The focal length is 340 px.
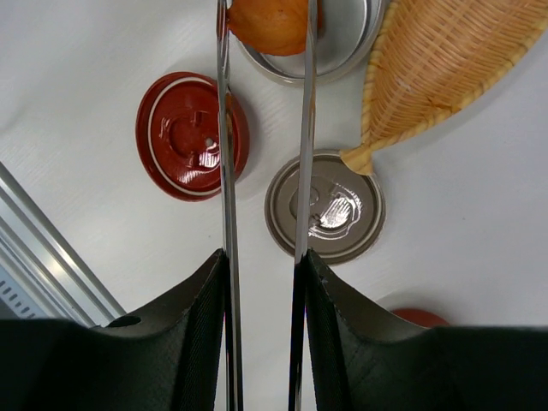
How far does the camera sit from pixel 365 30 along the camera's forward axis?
27.8cm

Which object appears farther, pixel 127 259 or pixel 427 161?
pixel 127 259

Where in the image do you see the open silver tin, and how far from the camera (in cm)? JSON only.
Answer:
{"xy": [342, 42], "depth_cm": 28.6}

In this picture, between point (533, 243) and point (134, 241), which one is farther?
point (134, 241)

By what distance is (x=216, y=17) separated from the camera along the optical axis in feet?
0.983

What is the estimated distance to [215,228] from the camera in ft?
1.192

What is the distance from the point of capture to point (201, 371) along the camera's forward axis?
0.276ft

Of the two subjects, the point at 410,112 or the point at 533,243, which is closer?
the point at 410,112

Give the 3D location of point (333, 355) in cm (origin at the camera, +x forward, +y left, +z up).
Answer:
(8.1, -1.5, -3.6)

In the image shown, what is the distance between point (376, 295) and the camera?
14.15 inches

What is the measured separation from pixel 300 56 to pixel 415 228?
197mm

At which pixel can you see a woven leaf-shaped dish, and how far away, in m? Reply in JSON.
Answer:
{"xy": [445, 51], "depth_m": 0.277}

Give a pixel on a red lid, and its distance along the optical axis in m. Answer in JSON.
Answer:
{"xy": [193, 136], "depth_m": 0.318}

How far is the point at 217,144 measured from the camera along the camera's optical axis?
0.309 m

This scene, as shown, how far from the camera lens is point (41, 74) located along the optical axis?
0.340 metres

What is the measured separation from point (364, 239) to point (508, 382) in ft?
1.021

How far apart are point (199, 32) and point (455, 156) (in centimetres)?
26.1

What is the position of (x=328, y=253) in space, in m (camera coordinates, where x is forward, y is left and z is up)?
(0.343, -0.056, -0.046)

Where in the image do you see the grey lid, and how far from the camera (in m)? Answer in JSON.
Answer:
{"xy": [330, 211], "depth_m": 0.333}

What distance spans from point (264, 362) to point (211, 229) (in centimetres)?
18.1

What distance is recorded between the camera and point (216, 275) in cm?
11.2
